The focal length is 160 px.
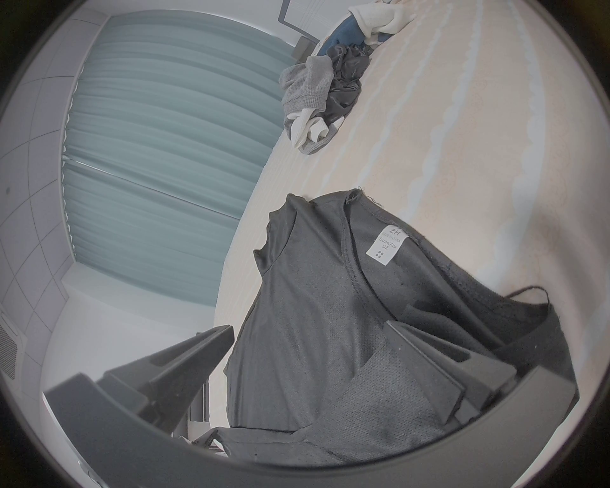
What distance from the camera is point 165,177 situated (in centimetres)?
120.2

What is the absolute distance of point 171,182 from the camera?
1.249 metres

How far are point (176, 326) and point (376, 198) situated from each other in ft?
8.831

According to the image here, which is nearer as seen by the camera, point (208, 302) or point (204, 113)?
point (204, 113)

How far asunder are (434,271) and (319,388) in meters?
0.138

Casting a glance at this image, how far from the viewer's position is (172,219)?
1.431 metres

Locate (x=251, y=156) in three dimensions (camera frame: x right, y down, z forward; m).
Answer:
(-0.489, -0.811, 1.375)

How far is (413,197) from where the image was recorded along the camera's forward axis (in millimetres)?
117

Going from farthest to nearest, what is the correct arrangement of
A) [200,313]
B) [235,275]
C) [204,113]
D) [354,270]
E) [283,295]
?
[200,313], [204,113], [235,275], [283,295], [354,270]

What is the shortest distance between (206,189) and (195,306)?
1.783 m

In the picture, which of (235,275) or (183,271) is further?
(183,271)

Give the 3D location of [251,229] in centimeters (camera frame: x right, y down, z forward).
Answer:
(-22.4, -6.5, 67.7)

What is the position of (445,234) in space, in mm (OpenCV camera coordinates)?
(93, -7, 89)

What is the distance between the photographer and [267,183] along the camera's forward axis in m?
0.698

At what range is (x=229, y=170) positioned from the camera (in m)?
1.382

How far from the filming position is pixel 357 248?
148 mm

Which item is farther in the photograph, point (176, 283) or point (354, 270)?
point (176, 283)

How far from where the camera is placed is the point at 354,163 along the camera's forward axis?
199 millimetres

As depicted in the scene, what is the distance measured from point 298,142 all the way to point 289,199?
137 millimetres

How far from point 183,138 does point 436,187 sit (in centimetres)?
178.0

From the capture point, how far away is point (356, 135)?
0.692ft

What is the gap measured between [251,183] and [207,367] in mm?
1655

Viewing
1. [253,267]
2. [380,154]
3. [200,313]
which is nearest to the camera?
[380,154]
